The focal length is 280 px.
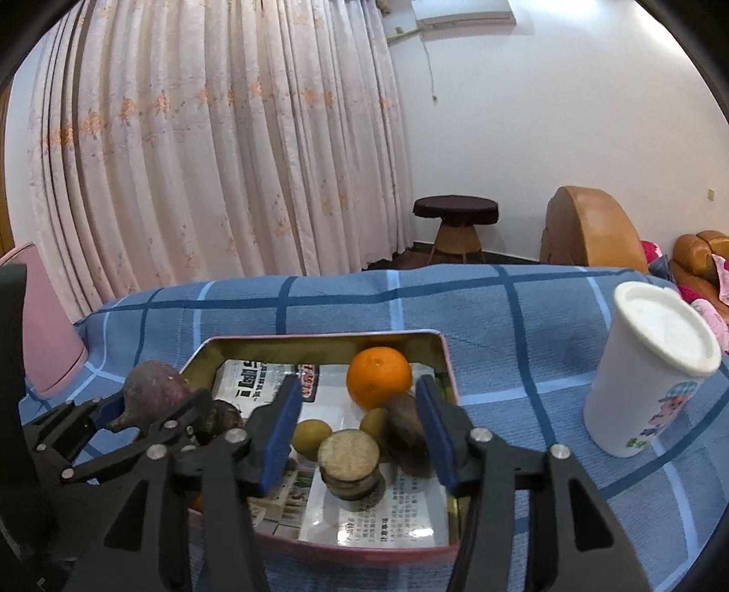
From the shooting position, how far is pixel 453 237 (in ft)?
5.953

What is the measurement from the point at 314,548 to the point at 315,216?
60.75 inches

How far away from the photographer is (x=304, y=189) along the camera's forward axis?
1366 millimetres

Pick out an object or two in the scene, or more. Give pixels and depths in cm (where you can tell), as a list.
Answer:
- tray [319, 339]: 21.3 cm
- brown fruit [406, 433]: 14.0 cm
- white lidded cup [652, 369]

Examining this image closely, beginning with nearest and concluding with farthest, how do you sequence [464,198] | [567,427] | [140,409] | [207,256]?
[140,409] → [567,427] → [207,256] → [464,198]

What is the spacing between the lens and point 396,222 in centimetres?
221.1

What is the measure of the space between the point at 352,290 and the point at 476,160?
7.386ft

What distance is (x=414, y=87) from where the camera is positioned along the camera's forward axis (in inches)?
68.65

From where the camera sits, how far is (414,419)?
0.144 m

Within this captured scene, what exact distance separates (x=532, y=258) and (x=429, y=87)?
170.4 centimetres

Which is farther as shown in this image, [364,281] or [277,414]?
[364,281]

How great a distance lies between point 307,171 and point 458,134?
4.527 feet

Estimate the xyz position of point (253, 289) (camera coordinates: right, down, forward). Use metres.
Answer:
(-0.105, -0.023, 0.272)

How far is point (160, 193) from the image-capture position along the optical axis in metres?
0.818

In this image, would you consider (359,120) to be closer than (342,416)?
No

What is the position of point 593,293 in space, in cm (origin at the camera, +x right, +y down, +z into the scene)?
(23.1, -1.7, 19.8)

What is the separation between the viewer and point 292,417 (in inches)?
3.84

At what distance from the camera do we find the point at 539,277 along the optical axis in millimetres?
221
